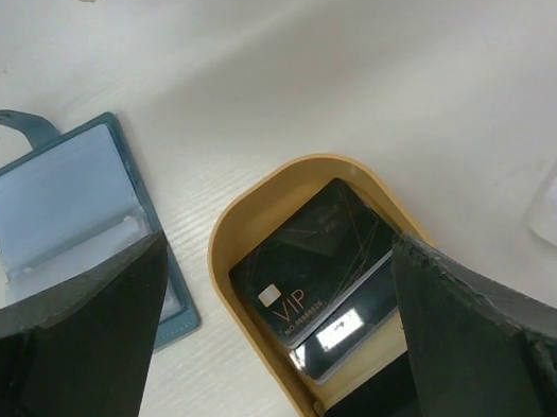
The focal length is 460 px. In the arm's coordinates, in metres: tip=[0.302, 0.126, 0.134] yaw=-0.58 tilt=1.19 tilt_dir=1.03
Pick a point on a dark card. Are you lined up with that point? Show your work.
Dark card: pixel (302, 272)
Spot straight below the gripper: (299, 277)
Error right in the picture ≈ 0.002 m
Error up in the picture ≈ 0.004 m
Picture right, in the arm's axes = (cos(yaw), sin(yaw)) = (cos(-0.58), sin(-0.58)) = (0.836, -0.548)
Picture up, in the arm's axes = (-sin(yaw), cos(yaw)) = (0.548, 0.836)
Move = error right × picture right + error up × picture up = 0.002 × (0.836, -0.548) + 0.004 × (0.548, 0.836) = (0.004, 0.002) m
Goal = tip + move = (0.302, 0.126) + (0.004, 0.002) = (0.306, 0.128) m
Length of the move = √(0.004² + 0.002²) = 0.004 m
Lined up (within 0.02 m)? 0.004 < 0.02, so yes
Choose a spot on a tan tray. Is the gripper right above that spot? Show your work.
Tan tray: pixel (261, 209)
Spot straight below the gripper: (299, 277)
Error right in the picture ≈ -0.020 m
Error up in the picture ≈ 0.038 m
Picture right, in the arm's axes = (cos(yaw), sin(yaw)) = (cos(-0.58), sin(-0.58)) = (0.836, -0.548)
Picture up, in the arm's axes = (-sin(yaw), cos(yaw)) = (0.548, 0.836)
Move = error right × picture right + error up × picture up = -0.020 × (0.836, -0.548) + 0.038 × (0.548, 0.836) = (0.004, 0.043) m
Goal = tip + move = (0.302, 0.126) + (0.004, 0.043) = (0.306, 0.169) m
Length of the move = √(0.004² + 0.043²) = 0.043 m
Lined up (within 0.02 m)? 0.043 ≥ 0.02, so no
